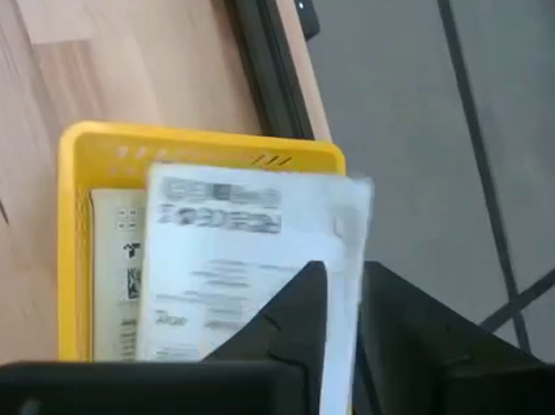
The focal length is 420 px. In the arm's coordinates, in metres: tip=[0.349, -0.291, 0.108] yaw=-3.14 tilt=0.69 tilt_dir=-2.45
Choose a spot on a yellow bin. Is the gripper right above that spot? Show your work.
Yellow bin: at (110, 151)
Where the gripper would land: (235, 258)
Offset right in the picture: about -0.045 m
Offset up in the picture: about 0.041 m
Picture right, in the arm's axes = (cos(yaw), sin(yaw)) = (cos(-3.14), sin(-3.14)) = (-1.000, -0.002)
Picture up, in the arm's axes = (-sin(yaw), cos(yaw)) = (0.002, -1.000)
Move = offset right * picture right + offset up * picture up = -0.045 * (-1.000, -0.002) + 0.041 * (0.002, -1.000) = (0.045, -0.041) m
Goal = tip + move = (0.349, -0.291) + (0.045, -0.041) = (0.394, -0.332) m
Distance to move = sqrt(0.045^2 + (-0.041)^2) = 0.061 m
Lined up (within 0.02 m)? 0.061 >= 0.02, so no
